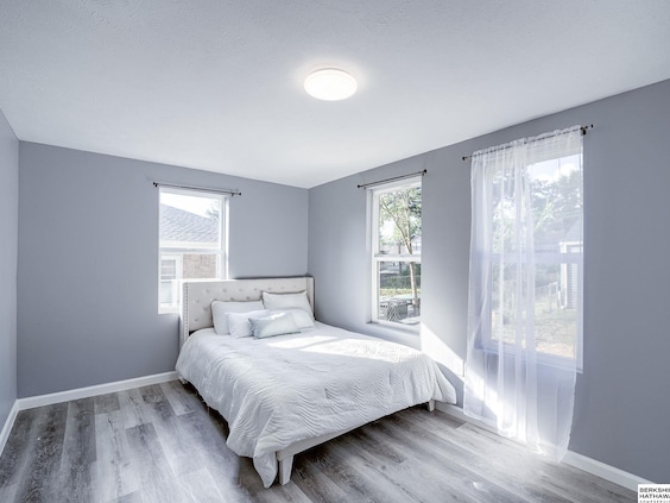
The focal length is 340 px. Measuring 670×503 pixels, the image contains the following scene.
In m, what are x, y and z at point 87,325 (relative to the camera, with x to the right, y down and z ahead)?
(-2.44, 0.73, 3.45)

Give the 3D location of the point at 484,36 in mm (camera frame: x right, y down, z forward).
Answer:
(711, -1022, 1619)

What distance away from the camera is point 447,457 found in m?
2.39

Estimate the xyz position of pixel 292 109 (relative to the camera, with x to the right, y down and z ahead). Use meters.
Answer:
(-0.30, -1.01, 2.46)

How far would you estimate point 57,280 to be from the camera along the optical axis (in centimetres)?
332

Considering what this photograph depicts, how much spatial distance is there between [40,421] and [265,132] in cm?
305

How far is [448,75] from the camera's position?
197 cm

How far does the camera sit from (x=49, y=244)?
329cm

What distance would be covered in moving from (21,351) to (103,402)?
0.83 m

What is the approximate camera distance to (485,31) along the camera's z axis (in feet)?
5.21

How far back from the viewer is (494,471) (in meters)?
2.22

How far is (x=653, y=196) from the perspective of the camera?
1998 millimetres

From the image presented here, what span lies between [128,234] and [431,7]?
139 inches

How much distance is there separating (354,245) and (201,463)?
2.62 metres

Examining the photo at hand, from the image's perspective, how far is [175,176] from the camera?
3.95m

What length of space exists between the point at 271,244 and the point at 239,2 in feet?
11.2

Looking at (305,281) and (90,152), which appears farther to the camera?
(305,281)

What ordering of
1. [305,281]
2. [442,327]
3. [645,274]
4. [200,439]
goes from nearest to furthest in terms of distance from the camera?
[645,274]
[200,439]
[442,327]
[305,281]

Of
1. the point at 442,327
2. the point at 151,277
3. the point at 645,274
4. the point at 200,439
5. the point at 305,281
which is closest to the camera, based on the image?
the point at 645,274

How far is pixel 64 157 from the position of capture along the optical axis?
11.1 ft

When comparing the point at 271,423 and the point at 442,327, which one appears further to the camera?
the point at 442,327

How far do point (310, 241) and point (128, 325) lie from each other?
242 cm

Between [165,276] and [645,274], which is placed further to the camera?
[165,276]
